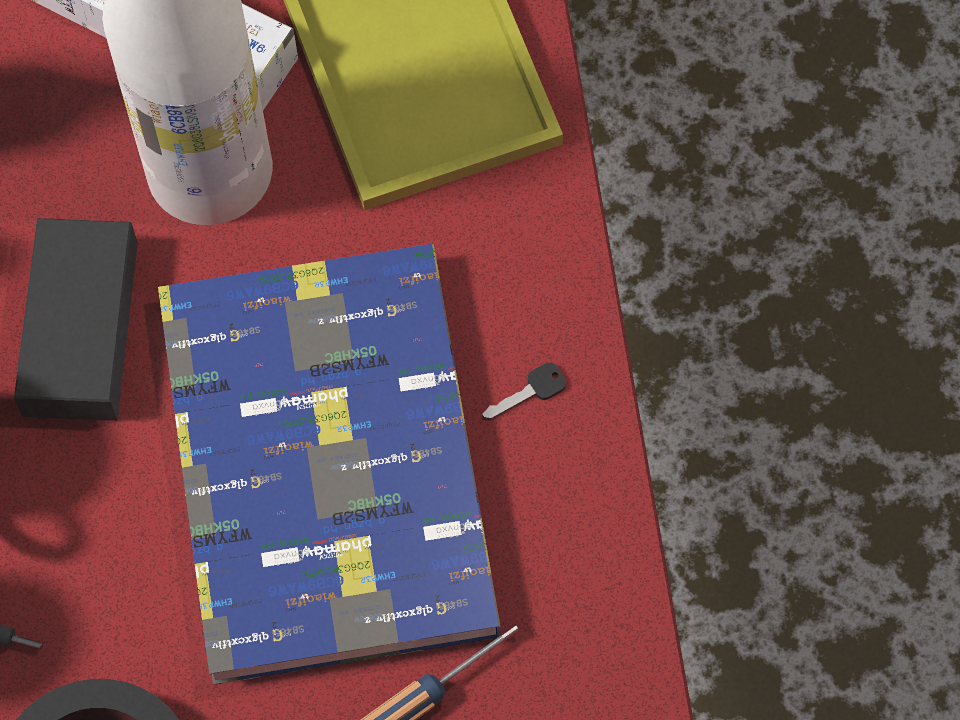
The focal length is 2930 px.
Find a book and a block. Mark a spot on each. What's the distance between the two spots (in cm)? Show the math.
Book: pixel (326, 465), depth ≈ 166.3 cm
Block: pixel (76, 319), depth ≈ 169.3 cm
Offset across the image ≈ 16.8 cm
Depth offset = 169.3 - 166.3 = 3.0 cm
Distance = √(offset across the image² + depth offset²) = √(16.8² + 3.0²) = 17.1 cm
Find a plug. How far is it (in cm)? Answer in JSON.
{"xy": [11, 638], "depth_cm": 164.2}
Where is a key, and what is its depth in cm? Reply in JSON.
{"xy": [535, 386], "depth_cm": 169.9}
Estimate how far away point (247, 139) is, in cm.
168.2
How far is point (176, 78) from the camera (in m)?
1.58
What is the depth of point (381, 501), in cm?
165.4
